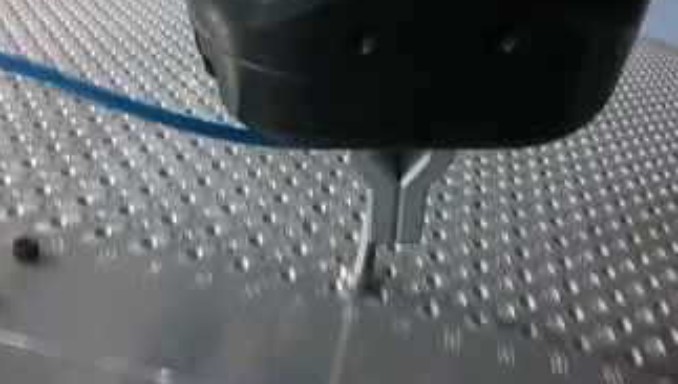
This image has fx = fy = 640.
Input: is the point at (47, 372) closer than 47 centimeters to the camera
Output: Yes
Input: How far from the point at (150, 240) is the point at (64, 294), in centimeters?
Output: Around 4.5 centimeters
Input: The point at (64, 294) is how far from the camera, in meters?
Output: Around 0.232 meters
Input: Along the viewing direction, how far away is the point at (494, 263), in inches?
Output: Around 11.5 inches
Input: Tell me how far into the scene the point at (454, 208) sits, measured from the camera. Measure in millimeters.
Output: Around 332 millimeters
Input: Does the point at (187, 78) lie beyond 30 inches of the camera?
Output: No
